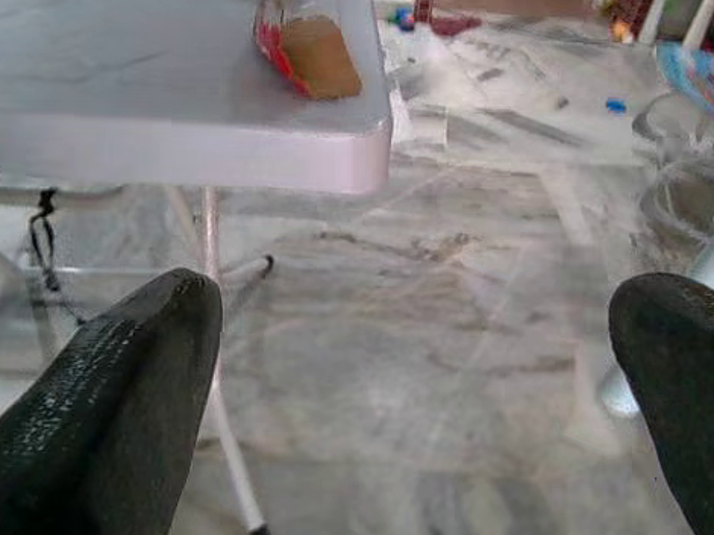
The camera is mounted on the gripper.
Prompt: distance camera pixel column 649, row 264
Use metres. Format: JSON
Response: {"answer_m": 1.42}

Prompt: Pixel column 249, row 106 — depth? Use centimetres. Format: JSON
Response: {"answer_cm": 34}

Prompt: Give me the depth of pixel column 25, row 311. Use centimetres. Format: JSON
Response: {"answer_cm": 116}

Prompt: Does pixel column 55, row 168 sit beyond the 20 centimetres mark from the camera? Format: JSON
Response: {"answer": true}

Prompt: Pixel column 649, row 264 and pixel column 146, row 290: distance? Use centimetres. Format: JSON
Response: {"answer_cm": 151}

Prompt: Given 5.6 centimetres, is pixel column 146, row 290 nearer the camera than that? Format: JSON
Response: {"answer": false}

